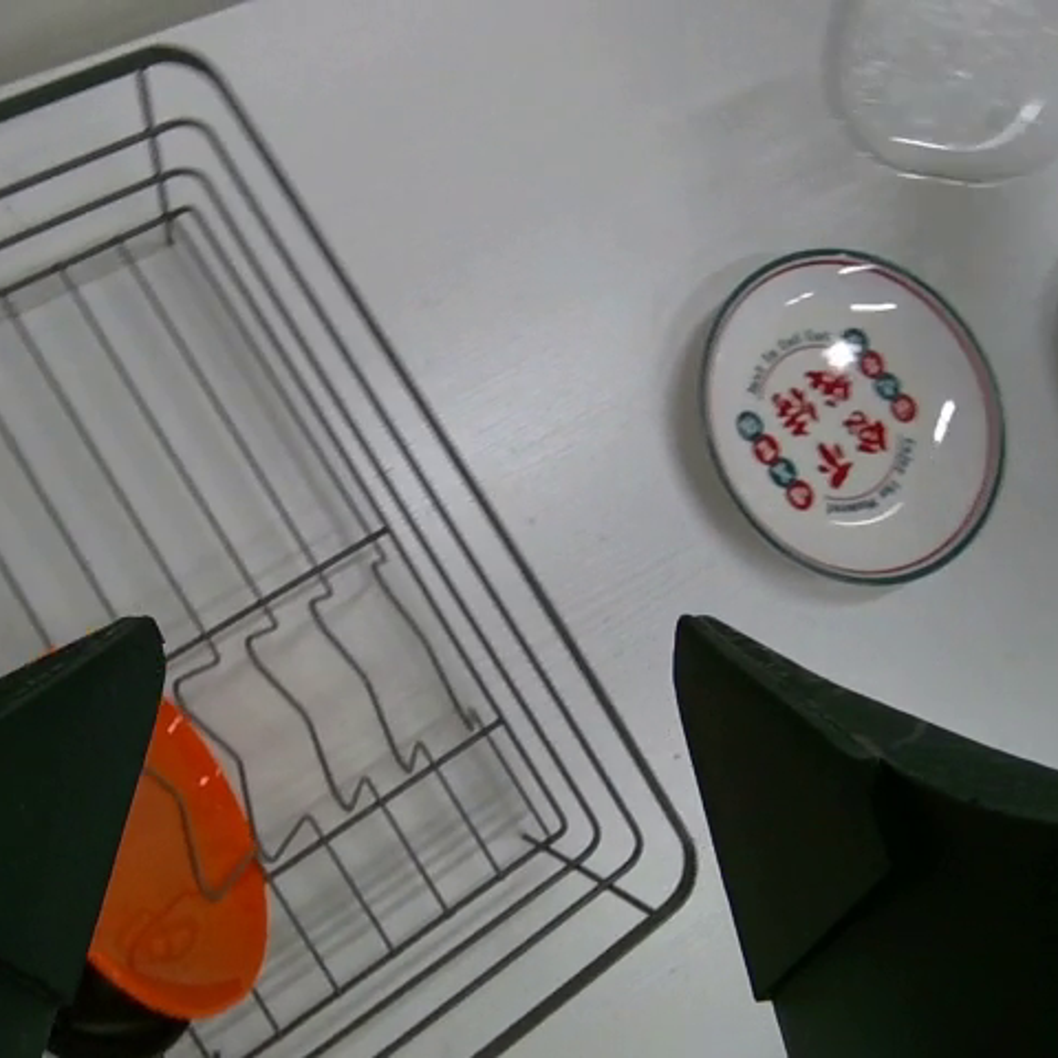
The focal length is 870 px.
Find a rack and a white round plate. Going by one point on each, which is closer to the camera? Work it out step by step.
Rack: pixel (69, 380), depth ≈ 42.5 cm
White round plate: pixel (851, 406), depth ≈ 51.2 cm
Compare the depths: 42.5 < 51.2
Answer: rack
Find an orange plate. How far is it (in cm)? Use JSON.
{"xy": [181, 931], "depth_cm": 30.7}
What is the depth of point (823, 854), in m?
0.10
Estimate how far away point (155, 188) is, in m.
0.45
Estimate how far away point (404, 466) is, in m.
0.45
